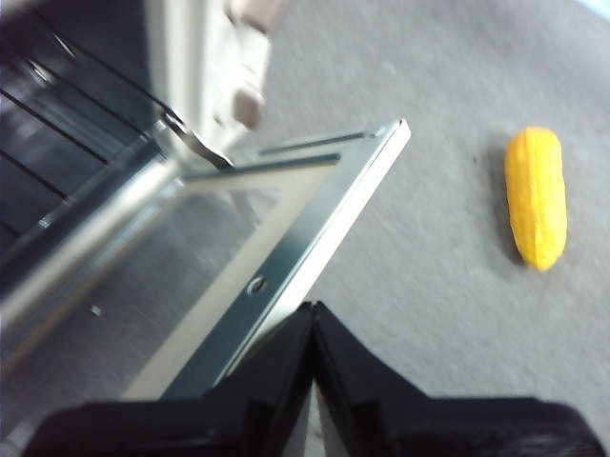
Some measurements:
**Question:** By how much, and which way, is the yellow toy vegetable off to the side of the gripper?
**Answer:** right 18.3 cm

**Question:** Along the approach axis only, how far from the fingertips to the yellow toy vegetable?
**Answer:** 25.6 cm

